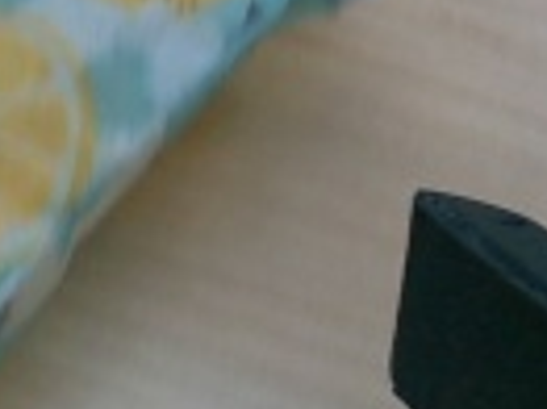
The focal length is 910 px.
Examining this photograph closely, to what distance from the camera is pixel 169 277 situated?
195 mm

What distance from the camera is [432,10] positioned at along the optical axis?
0.254 meters

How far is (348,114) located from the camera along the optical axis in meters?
0.229

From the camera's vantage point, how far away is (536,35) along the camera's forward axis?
0.254m

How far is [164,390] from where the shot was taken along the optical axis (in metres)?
0.180

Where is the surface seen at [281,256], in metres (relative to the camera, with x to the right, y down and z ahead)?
(0.001, 0.011, 0.202)

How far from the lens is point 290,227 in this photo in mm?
207

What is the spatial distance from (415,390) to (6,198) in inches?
2.98

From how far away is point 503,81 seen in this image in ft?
0.795

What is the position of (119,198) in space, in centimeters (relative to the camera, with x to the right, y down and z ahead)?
(-3.5, -0.1, 20.4)

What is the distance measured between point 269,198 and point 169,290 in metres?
0.033

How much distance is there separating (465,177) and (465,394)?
0.131m

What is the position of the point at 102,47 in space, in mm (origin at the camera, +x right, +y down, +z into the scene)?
(-31, -28, 161)

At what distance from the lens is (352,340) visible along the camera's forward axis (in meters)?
0.193

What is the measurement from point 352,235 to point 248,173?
0.027 metres

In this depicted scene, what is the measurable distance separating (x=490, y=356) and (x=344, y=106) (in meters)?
0.143

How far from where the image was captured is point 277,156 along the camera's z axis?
218mm
